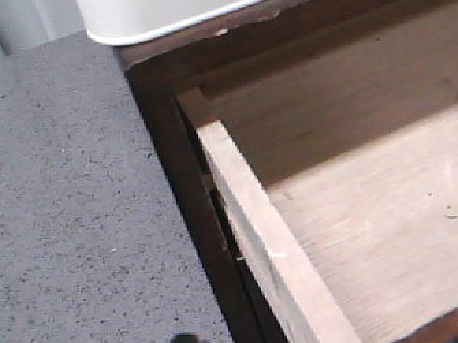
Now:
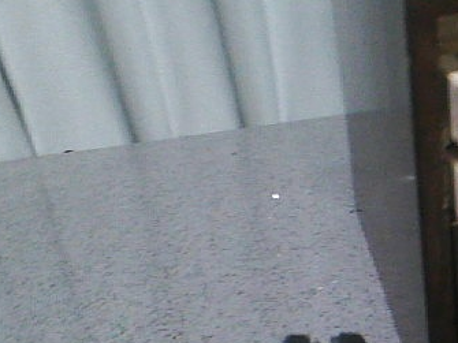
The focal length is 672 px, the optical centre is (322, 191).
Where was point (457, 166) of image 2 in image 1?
[227, 210]
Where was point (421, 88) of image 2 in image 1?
[170, 151]
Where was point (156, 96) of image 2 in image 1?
out of view
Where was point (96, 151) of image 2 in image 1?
out of view
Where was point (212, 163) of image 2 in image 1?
out of view
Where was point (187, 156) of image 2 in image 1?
out of view
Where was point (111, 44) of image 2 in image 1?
out of view
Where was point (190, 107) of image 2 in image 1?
out of view
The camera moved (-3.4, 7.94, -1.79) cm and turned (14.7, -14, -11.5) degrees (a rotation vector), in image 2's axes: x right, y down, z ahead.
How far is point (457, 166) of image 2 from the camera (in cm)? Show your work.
In image 1: (227, 210)
Lens distortion: small
Without the rotation = (227, 210) rotated by (-14.7, 14, 11.5) degrees = (372, 383)
Disparity in y = 383 − 166 = 217 px
Pixels from centre = 383 − 191 = 192 px
Depth = (focal length × move down − pixels from centre × move ahead) / disparity = (672 × 7.94 − 192 × (-1.79)) / 217 = (5335.68 − (-343.68)) / 217 = 5679.36 / 217 = 26.2 cm
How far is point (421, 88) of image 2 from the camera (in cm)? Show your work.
In image 1: (170, 151)
Lens distortion: small
Without the rotation = (170, 151) rotated by (-14.7, 14, 11.5) degrees = (329, 311)
Disparity in y = 311 − 88 = 223 px
Pixels from centre = 311 − 191 = 120 px
Depth = (focal length × move down − pixels from centre × move ahead) / disparity = (672 × 7.94 − 120 × (-1.79)) / 223 = (5335.68 − (-214.8)) / 223 = 5550.48 / 223 = 24.9 cm
